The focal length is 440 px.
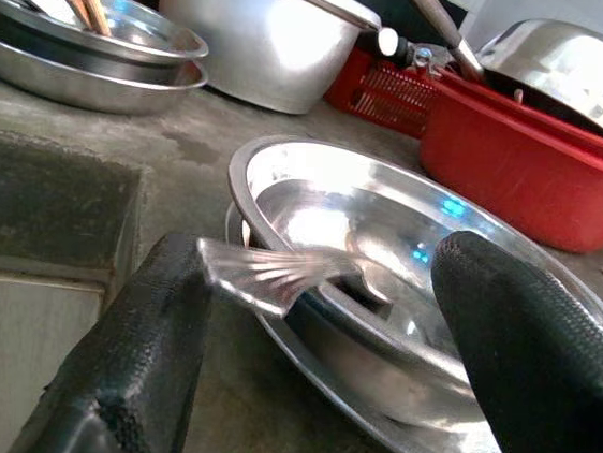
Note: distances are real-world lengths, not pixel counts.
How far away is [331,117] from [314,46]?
14.6 centimetres

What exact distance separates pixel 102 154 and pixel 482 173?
32.1 centimetres

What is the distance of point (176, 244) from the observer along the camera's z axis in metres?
0.087

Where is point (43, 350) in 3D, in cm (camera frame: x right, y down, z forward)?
(-17.3, 8.3, 28.9)

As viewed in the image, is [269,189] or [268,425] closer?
[268,425]

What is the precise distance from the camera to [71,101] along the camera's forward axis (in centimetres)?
25.2

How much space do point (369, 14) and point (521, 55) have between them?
14.6cm

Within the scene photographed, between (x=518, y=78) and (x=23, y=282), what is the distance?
40.3 centimetres

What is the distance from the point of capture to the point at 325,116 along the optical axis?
1.700 feet

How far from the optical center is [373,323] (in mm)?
103

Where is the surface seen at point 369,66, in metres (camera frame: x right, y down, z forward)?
(0.086, -0.203, 0.546)

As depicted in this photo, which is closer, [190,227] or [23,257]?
[190,227]

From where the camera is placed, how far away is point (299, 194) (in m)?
0.202

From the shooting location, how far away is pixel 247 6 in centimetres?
35.5

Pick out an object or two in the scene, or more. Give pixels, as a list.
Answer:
- steel spoon (267, 269)

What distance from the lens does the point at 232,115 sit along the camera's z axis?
0.372 metres

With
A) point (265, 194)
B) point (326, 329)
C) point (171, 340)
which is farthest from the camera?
point (265, 194)

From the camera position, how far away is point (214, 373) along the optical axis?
0.137m
